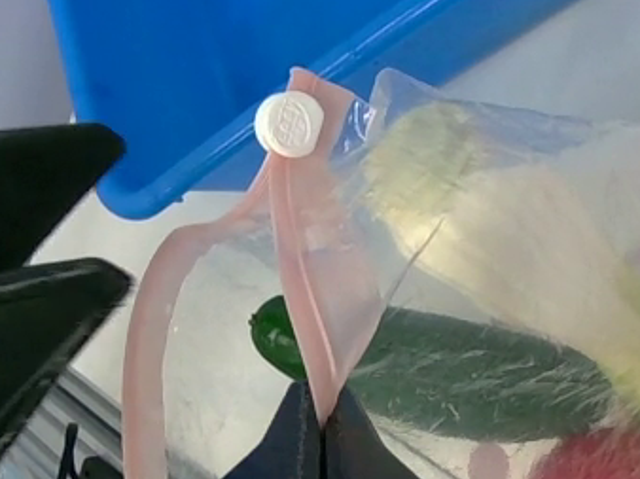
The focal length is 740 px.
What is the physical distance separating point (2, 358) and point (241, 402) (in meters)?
0.365

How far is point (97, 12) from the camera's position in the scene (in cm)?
51.7

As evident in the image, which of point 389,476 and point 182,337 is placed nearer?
point 389,476

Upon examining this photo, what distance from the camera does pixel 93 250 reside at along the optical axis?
65.7 cm

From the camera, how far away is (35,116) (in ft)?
2.349

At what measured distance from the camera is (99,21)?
0.514 meters

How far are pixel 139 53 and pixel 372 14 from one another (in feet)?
0.532

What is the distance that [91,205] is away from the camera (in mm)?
664

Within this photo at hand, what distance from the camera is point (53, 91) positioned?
72.4cm

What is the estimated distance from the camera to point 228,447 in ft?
1.789

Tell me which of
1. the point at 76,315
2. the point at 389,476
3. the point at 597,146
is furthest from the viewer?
the point at 597,146

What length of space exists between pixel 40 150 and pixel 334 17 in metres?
0.317

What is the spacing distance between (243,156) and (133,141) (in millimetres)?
101

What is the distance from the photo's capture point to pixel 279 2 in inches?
21.95

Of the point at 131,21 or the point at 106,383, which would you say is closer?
the point at 131,21

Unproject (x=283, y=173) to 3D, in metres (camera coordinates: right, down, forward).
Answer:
(-0.008, -0.015, 0.169)

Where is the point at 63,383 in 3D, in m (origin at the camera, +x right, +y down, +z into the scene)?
(-0.234, 0.132, 0.670)
